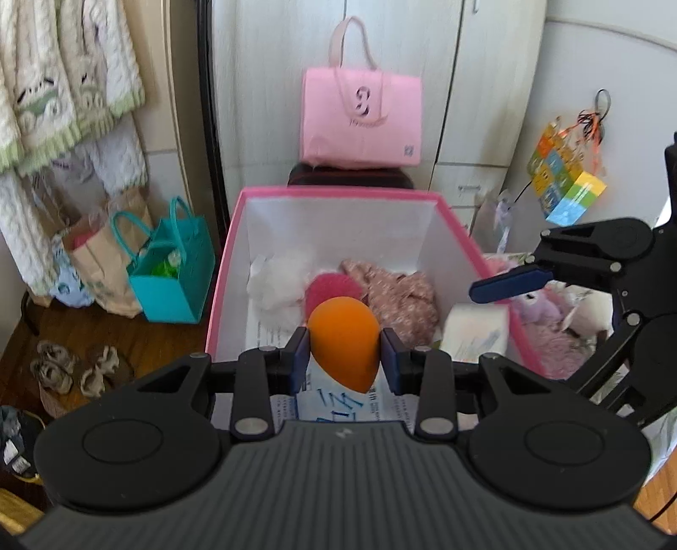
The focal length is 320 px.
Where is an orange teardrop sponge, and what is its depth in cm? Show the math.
Pixel: (344, 329)
Opposite edges: (342, 384), (344, 297)
Span in the image = sqrt((344 - 342)**2 + (384 - 297)**2) = 87 px
Actual span ~ 4.2 cm
Distance = focal length * actual span / span in the image = 320 * 4.2 / 87 = 15.4 cm
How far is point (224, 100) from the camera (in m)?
0.758
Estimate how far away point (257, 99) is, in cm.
77.9
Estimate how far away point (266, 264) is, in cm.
28.9
